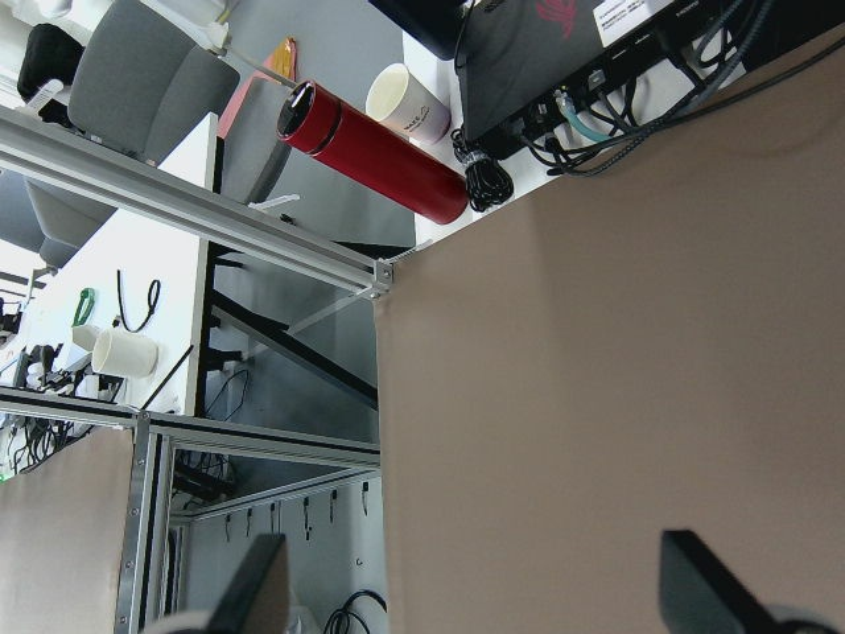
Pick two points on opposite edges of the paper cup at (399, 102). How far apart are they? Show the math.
Real size ~ 11.5 cm
Endpoints: (375, 78), (438, 141)
Apparent size = sqrt((438 - 375)**2 + (141 - 78)**2) = 89 px
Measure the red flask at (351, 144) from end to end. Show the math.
Real size ~ 23.7 cm
Endpoints: (284, 104), (462, 210)
Apparent size = sqrt((462 - 284)**2 + (210 - 104)**2) = 207 px
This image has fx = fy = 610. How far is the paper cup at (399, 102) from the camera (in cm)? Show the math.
Depth = focal length * real size / apparent size = 610 * 11.5 / 89 = 78.8 cm
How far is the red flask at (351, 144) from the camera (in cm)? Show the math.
Depth = focal length * real size / apparent size = 610 * 23.7 / 207 = 69.8 cm
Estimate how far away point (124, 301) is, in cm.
148.0
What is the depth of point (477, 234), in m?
0.681
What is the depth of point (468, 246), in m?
0.684
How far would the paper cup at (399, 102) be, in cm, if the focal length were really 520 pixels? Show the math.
Depth = focal length * real size / apparent size = 520 * 11.5 / 89 = 67.2 cm
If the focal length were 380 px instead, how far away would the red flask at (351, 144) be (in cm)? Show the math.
Depth = focal length * real size / apparent size = 380 * 23.7 / 207 = 43.5 cm
